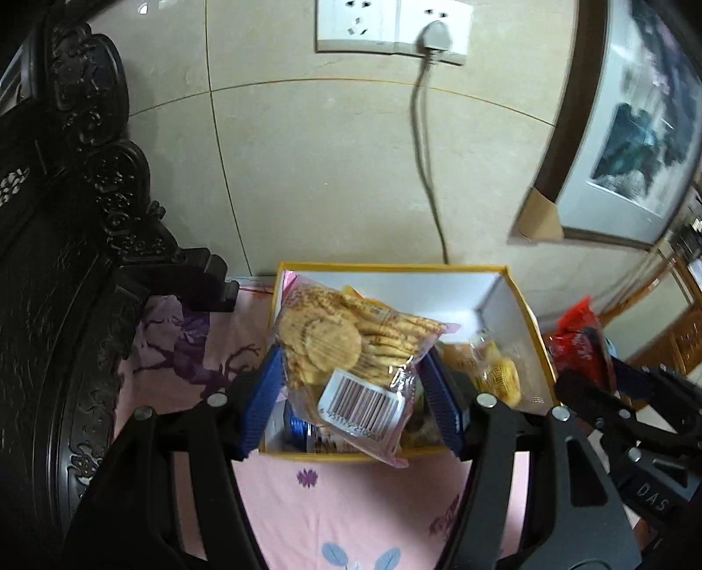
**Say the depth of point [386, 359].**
Point [386, 359] sits about 10.5 centimetres away.

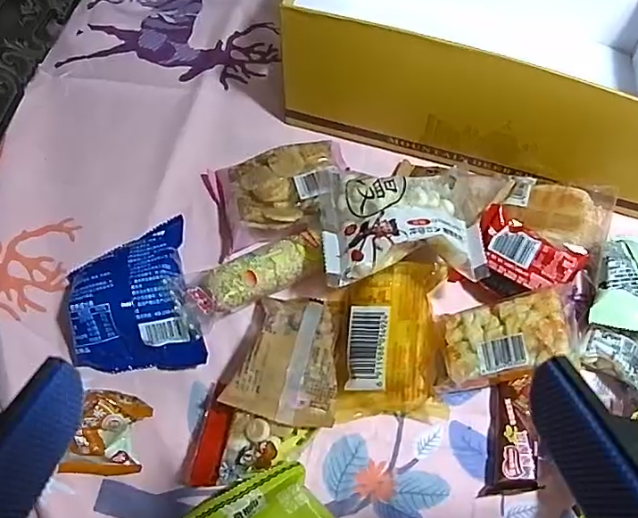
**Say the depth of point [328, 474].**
Point [328, 474] sits about 31.2 centimetres away.

